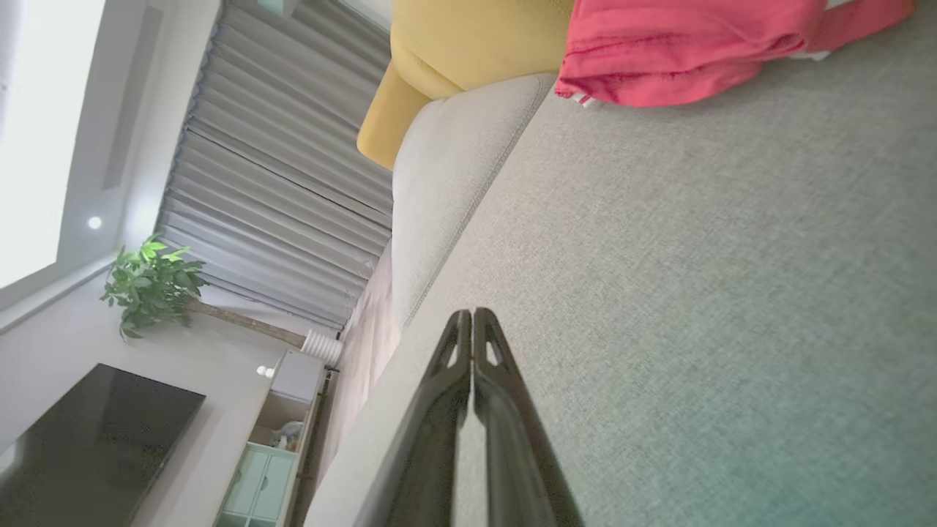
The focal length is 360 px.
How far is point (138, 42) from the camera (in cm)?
243.0
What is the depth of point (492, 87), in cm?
79.1
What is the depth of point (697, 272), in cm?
14.7
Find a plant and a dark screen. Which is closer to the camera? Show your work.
Plant: pixel (149, 282), depth ≈ 264.3 cm
Dark screen: pixel (88, 438), depth ≈ 193.5 cm
Comparison: 193.5 < 264.3
Answer: dark screen
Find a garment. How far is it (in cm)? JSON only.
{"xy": [696, 43], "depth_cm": 15.2}
